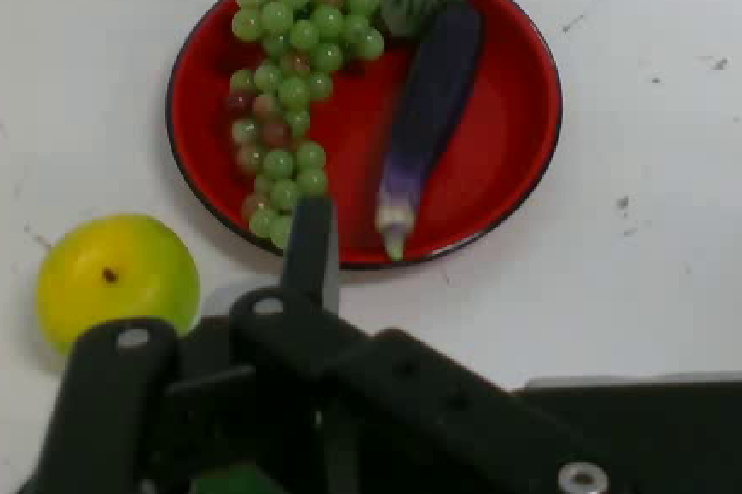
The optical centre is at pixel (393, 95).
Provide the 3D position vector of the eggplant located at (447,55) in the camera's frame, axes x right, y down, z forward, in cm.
(3.4, -2.6, 64.9)
